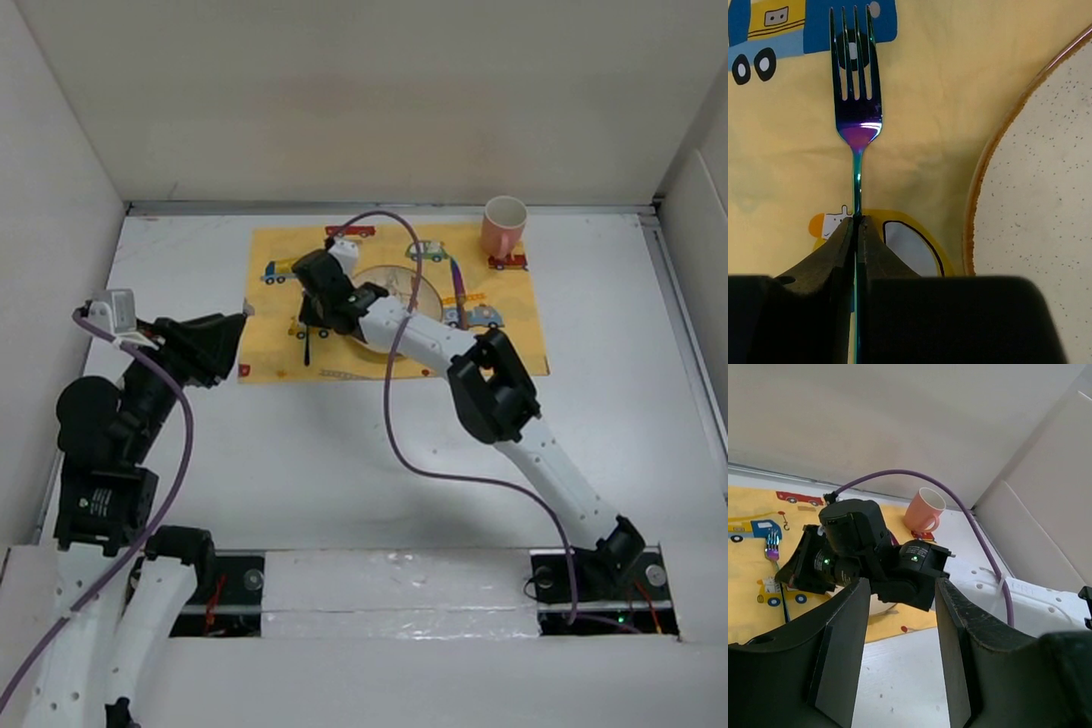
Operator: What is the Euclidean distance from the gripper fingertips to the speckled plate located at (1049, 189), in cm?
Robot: roughly 8.4 centimetres
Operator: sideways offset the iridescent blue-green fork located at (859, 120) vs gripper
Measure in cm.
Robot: right by 0.1 centimetres
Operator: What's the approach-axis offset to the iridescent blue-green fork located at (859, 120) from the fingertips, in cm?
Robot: roughly 3.1 centimetres
